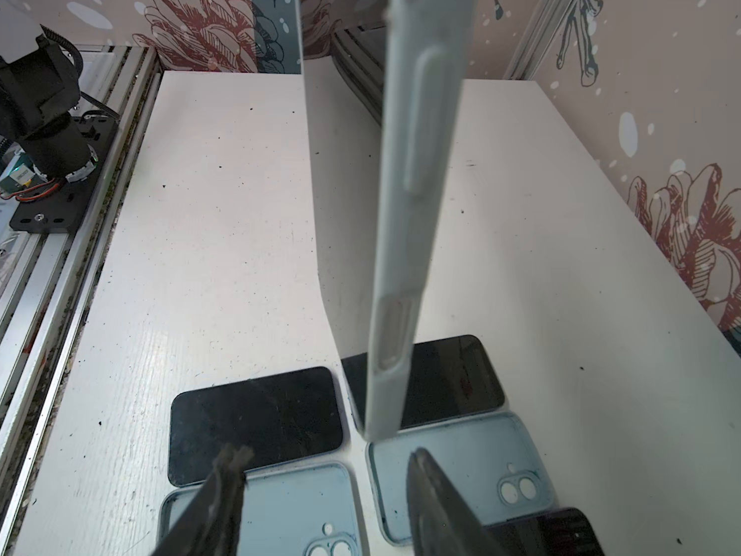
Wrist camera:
Suppose the black phone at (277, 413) stays put and the gripper edges left from the camera's view. Does the gap between them shrink? yes
If the camera had to face away from the blue case at (483, 451), which way would it rotate, right or left? left
